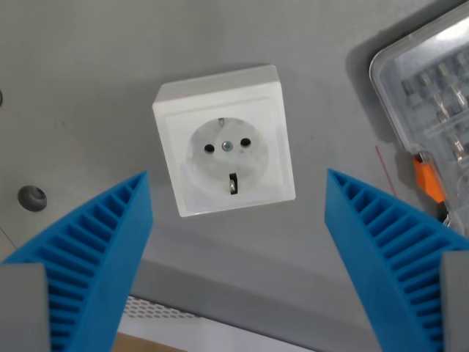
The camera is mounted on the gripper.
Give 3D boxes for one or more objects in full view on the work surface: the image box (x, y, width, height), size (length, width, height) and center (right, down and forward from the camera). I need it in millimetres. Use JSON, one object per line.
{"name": "white power socket", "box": [153, 65, 142, 151], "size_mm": [59, 58, 51], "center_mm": [-4, -21, 230]}

